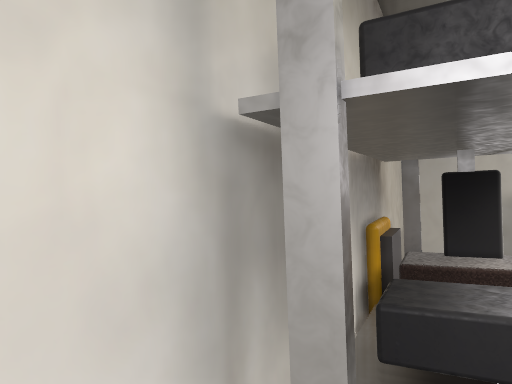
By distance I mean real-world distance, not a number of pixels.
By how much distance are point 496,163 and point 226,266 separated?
4095 millimetres

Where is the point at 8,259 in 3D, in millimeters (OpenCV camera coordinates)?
(-255, 69, 377)

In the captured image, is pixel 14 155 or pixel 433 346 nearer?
pixel 14 155

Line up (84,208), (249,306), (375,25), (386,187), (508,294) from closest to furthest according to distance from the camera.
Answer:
1. (84,208)
2. (249,306)
3. (375,25)
4. (508,294)
5. (386,187)

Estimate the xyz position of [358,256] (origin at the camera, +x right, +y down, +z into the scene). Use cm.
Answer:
(51.2, 32.2, 183.0)

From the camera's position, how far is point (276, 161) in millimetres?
981

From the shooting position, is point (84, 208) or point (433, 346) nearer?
point (84, 208)

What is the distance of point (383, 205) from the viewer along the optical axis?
2.596m

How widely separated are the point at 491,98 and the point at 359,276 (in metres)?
1.322

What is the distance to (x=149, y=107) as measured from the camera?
1.852 ft

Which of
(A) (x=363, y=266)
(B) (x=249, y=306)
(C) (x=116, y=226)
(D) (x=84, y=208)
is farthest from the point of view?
(A) (x=363, y=266)

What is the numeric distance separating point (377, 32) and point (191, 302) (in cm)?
81.9

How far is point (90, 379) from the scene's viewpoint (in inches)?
18.03

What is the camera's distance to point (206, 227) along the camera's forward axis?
0.688 m

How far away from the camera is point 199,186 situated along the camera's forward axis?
2.206 feet

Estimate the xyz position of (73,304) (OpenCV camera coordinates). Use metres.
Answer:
(-0.219, 0.135, 0.441)

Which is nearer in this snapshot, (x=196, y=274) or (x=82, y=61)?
(x=82, y=61)

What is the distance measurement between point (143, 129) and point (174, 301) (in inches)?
11.05

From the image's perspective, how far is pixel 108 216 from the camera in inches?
19.29

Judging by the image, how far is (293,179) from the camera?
2.057 feet

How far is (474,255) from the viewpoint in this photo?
1.690m

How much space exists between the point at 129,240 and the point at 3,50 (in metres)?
0.270

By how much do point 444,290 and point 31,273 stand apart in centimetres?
119.5
